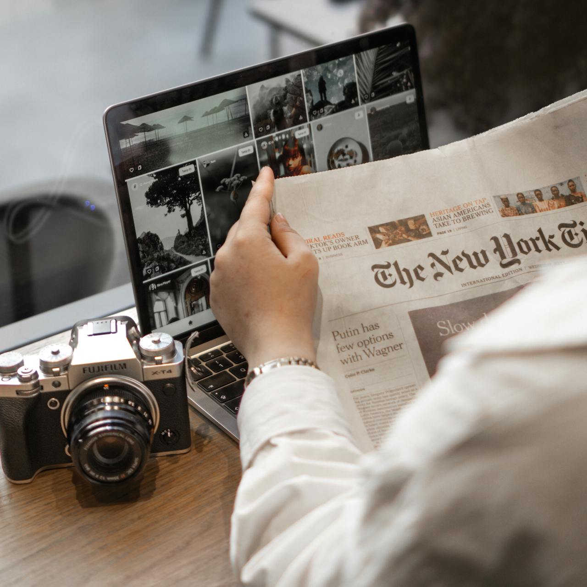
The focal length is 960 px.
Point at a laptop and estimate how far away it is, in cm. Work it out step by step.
Position in the image: (221, 162)
Edge pixels: (139, 321), (406, 24)
Size in pixels = √((406 - 139)² + (321 - 24)²) = 399 px
Physical size ≈ 36.3 cm
Depth = focal length × physical size / size in pixels = 960 × 36.3 / 399 = 87.3 cm
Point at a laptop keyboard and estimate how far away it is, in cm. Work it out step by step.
Position in the image: (220, 375)
Edge pixels: (207, 351), (238, 412)
Size in pixels = √((238 - 207)² + (412 - 351)²) = 68 px
Physical size ≈ 6.1 cm
Depth = focal length × physical size / size in pixels = 960 × 6.1 / 68 = 86.1 cm
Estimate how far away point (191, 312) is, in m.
0.897
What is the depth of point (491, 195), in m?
0.817
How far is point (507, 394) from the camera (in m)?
0.481
